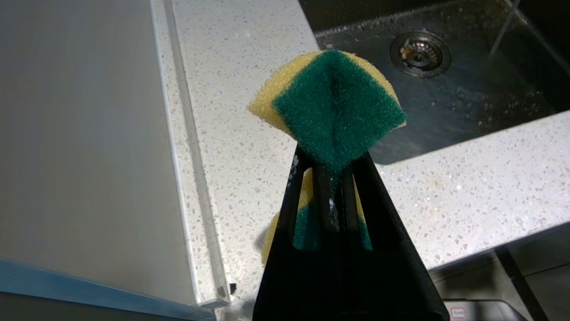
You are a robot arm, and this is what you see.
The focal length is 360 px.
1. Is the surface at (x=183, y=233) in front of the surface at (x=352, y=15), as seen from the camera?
Yes.
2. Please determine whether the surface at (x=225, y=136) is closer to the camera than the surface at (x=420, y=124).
Yes.
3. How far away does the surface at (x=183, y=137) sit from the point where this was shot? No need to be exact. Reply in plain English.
Relative to the camera, the surface at (x=183, y=137) sits at a depth of 317 mm.
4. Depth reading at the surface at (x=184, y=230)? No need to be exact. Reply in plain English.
The depth of the surface at (x=184, y=230) is 270 mm.
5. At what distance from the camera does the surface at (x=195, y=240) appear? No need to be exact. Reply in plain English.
The depth of the surface at (x=195, y=240) is 269 mm.
